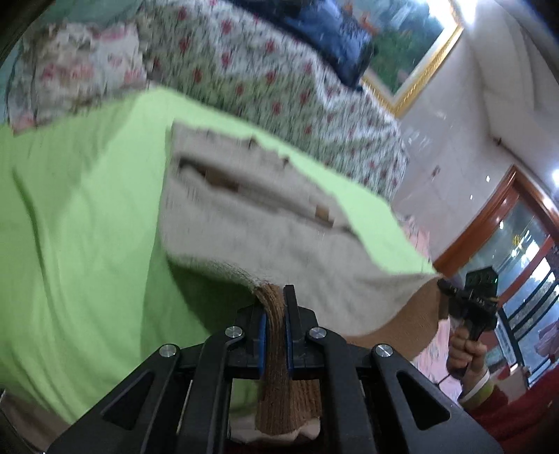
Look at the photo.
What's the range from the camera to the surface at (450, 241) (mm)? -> around 1885 millimeters
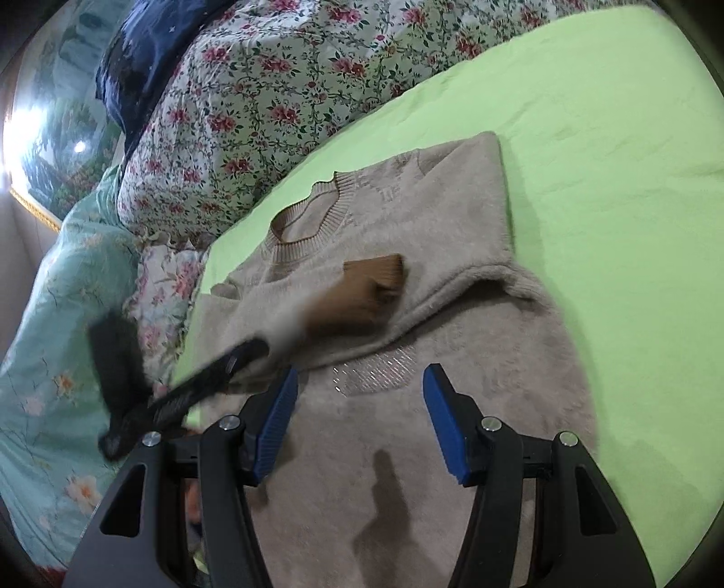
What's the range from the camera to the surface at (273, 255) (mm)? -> around 362 millimeters
